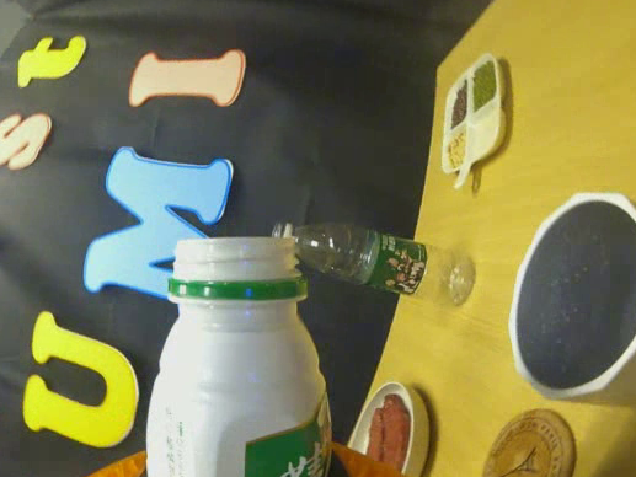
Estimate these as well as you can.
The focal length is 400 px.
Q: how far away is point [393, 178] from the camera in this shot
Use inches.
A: approx. 31.6 in
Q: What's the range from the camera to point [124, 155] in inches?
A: approx. 31.6 in
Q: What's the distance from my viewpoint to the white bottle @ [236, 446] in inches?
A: approx. 3.3 in
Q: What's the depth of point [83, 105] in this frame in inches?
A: approx. 32.5 in
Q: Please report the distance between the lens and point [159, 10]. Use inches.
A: approx. 32.0 in
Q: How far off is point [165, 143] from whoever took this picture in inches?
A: approx. 32.0 in
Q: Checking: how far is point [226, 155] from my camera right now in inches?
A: approx. 31.8 in
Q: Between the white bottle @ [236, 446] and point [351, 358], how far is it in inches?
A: approx. 26.8 in
